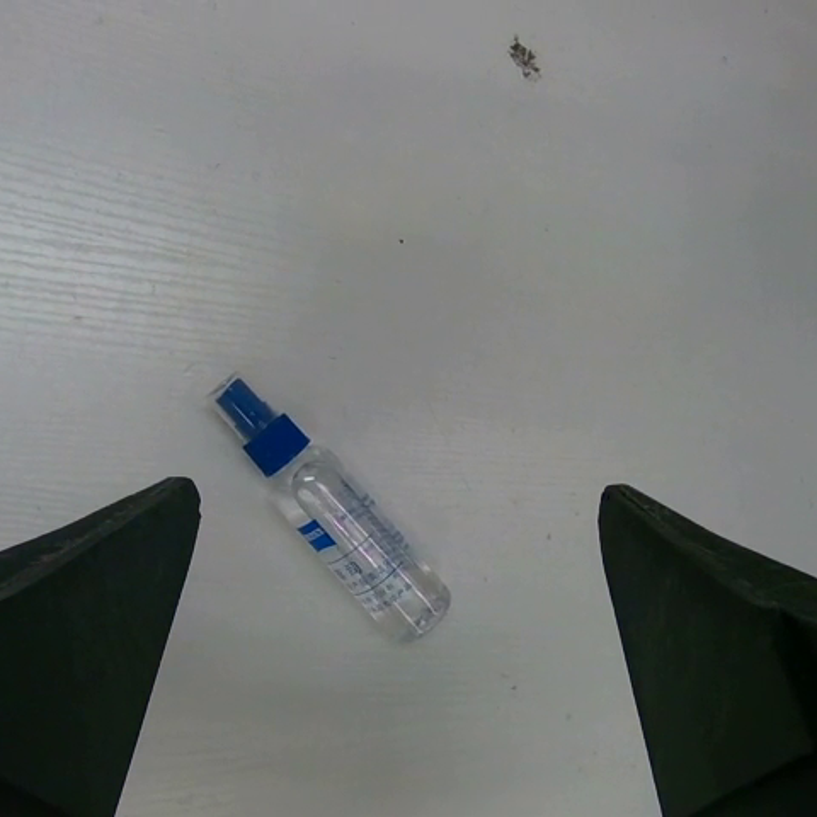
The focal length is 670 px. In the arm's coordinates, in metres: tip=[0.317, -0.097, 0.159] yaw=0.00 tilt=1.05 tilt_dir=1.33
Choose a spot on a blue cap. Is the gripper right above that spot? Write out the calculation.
Blue cap: at (273, 438)
Where the gripper would land: (284, 494)
Gap right in the image ~ -0.006 m
Gap up in the image ~ 0.022 m
Image right, in the arm's axes = (cos(yaw), sin(yaw)) = (cos(0.00), sin(0.00)) = (1.000, 0.000)
Image up, in the arm's axes = (-sin(yaw), cos(yaw)) = (0.000, 1.000)
Move = gap right * image right + gap up * image up = -0.006 * (1.000, 0.000) + 0.022 * (0.000, 1.000) = (-0.006, 0.022) m
Goal = tip + move = (0.317, -0.097) + (-0.006, 0.022) = (0.311, -0.075) m
Distance to move = sqrt((-0.006)**2 + 0.022**2) = 0.023 m
Lined up (within 0.02 m)? 0.023 >= 0.02, so no
